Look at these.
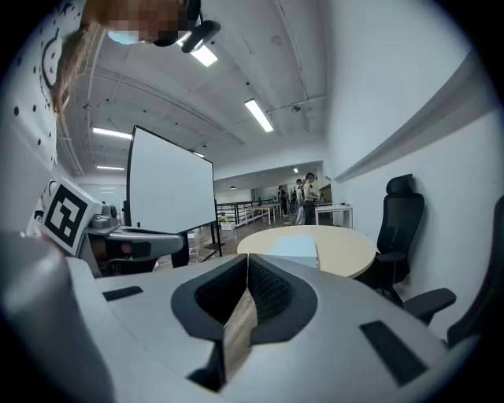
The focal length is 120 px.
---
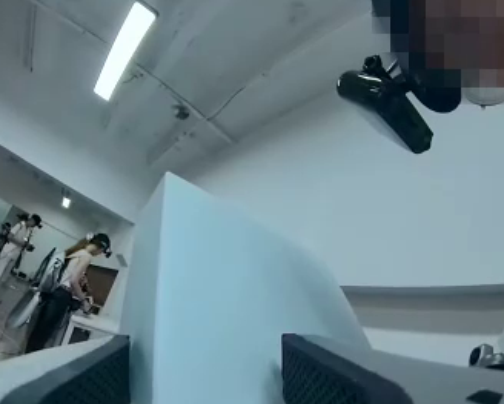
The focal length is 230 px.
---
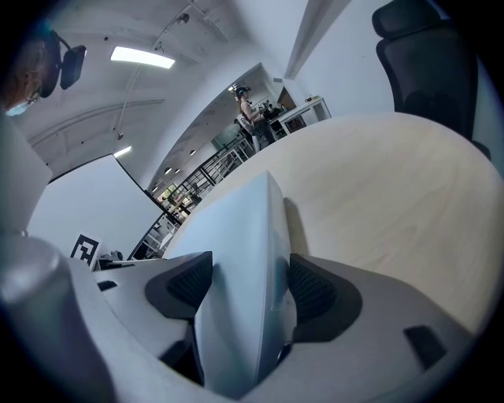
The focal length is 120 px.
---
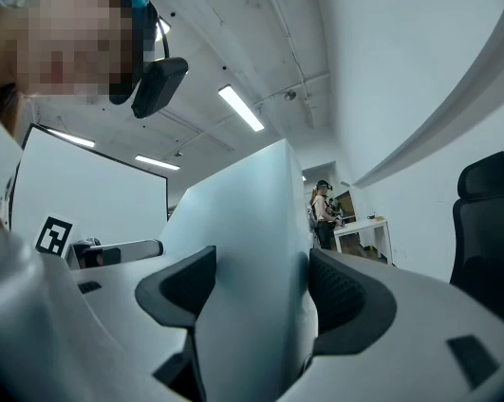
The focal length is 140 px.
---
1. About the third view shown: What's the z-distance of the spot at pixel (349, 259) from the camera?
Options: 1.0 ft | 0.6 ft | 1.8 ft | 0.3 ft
0.3 ft
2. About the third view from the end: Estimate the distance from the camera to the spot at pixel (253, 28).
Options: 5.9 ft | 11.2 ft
5.9 ft
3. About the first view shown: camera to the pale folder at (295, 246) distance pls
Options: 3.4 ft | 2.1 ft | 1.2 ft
2.1 ft
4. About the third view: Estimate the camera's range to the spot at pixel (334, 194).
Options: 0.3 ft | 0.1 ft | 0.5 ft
0.5 ft
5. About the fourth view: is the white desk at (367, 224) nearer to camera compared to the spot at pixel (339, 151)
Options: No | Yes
Yes
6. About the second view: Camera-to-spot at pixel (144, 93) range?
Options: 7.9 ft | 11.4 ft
7.9 ft
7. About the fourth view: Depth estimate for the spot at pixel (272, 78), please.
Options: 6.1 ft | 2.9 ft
6.1 ft
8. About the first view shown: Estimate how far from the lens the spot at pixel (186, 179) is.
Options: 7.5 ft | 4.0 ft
4.0 ft
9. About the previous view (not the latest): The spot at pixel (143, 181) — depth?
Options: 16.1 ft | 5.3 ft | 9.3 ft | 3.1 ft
16.1 ft
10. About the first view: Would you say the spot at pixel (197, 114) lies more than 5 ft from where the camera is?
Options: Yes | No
Yes
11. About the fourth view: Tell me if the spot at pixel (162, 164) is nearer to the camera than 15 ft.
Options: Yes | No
Yes
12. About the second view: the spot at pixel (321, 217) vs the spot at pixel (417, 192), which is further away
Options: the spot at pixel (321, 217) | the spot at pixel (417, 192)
the spot at pixel (321, 217)
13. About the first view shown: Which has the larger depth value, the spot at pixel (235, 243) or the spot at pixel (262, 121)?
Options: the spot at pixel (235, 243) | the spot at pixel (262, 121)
the spot at pixel (235, 243)
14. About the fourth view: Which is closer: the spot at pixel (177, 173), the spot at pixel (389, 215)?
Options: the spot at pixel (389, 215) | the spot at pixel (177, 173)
the spot at pixel (389, 215)
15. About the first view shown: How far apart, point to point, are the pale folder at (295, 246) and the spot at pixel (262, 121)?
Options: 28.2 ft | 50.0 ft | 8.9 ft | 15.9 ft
8.9 ft
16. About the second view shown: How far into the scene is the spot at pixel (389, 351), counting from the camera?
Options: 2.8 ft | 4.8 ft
2.8 ft
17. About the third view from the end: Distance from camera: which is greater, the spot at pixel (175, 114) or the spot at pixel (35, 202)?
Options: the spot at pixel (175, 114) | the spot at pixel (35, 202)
the spot at pixel (35, 202)
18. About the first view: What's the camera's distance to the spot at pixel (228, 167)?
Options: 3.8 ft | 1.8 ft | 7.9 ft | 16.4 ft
16.4 ft
